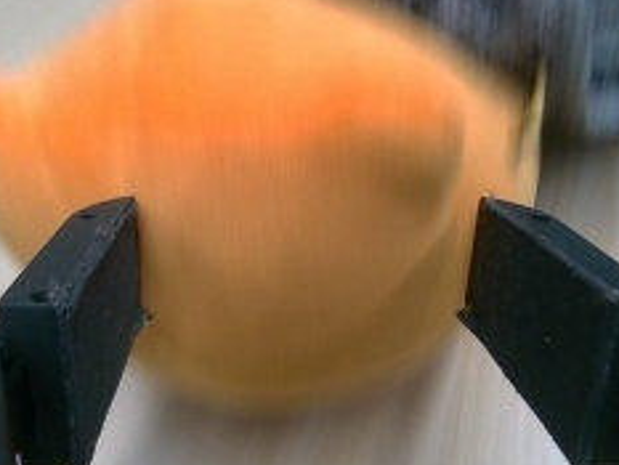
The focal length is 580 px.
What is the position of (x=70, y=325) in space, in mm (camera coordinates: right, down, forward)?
(-27, 10, 63)

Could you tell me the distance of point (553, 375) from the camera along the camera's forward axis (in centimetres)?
7.8

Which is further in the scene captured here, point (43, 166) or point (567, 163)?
point (567, 163)

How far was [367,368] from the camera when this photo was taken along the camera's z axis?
0.404ft

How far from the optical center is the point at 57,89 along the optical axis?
9.5 cm

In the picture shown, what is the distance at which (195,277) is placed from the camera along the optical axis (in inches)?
3.80

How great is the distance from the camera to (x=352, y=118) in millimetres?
103

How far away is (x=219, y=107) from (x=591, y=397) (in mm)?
72

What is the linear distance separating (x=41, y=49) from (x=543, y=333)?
1.150ft

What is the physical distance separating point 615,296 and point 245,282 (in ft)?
0.208

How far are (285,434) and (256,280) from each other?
7.1cm

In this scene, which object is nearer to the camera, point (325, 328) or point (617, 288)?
point (617, 288)

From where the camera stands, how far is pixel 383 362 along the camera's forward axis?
11.9 cm

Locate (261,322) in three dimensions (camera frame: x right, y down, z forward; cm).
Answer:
(-1.0, 1.8, 11.6)

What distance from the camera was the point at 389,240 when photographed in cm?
10.0

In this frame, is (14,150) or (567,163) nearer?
(14,150)

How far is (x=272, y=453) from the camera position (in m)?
0.162

